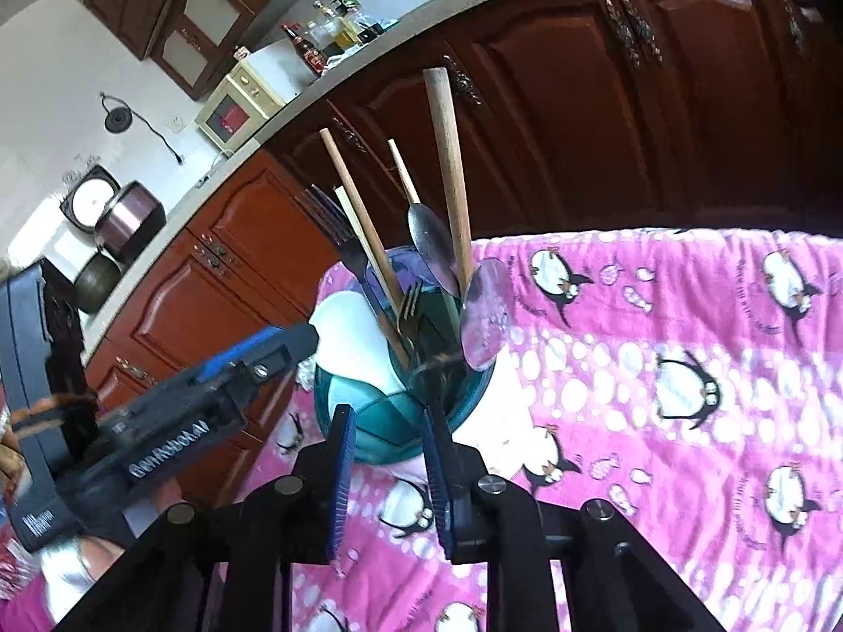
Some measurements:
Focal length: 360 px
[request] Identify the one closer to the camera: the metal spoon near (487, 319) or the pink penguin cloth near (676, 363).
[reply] That would be the metal spoon.
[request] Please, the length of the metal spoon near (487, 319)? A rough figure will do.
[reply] 4 centimetres or so.
